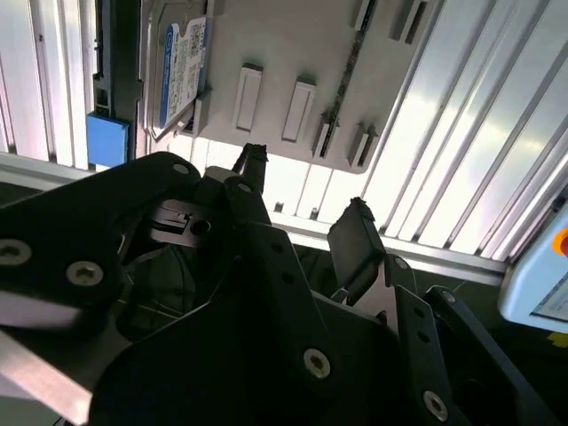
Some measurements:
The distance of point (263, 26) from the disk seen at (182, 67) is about 9.3 centimetres.
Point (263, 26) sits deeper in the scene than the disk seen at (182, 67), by 5.6 centimetres.
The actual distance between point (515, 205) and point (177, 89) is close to 35.4 centimetres.
